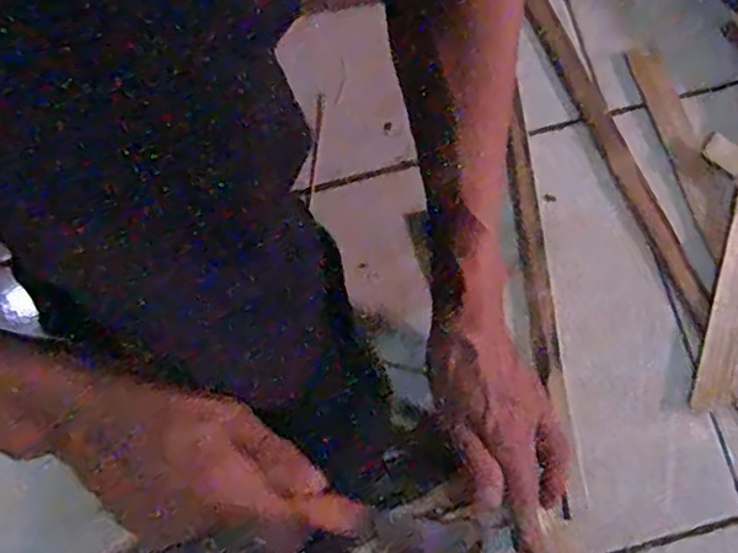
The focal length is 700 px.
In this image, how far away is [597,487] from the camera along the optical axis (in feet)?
1.53

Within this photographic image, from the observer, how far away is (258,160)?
393 mm

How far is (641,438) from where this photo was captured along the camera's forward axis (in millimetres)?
469

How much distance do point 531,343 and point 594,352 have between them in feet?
0.14

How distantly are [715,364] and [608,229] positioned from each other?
12.0 centimetres

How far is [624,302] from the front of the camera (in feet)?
1.59

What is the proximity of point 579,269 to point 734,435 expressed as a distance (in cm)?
15.2

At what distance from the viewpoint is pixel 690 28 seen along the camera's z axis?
0.51 meters

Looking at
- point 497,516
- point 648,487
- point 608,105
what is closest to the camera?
point 497,516

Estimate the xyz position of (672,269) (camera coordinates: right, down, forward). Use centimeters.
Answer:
(22.3, -0.6, 48.9)

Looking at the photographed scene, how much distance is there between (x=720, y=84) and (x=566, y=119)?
0.12m

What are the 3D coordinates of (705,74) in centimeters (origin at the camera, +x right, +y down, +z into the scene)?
(26.0, -15.6, 50.0)

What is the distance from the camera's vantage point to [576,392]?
1.560 feet

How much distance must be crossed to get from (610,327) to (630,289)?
0.105 feet

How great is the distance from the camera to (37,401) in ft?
1.14

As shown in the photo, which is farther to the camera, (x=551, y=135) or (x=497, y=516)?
(x=551, y=135)

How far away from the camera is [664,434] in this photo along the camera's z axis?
0.47 metres

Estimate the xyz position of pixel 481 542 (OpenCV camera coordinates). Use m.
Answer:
(0.069, 0.155, 0.421)

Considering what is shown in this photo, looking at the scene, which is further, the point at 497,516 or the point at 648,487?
the point at 648,487

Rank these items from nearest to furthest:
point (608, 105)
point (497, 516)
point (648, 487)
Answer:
point (497, 516) → point (648, 487) → point (608, 105)

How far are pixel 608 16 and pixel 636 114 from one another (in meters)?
0.09

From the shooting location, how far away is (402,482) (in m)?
0.42
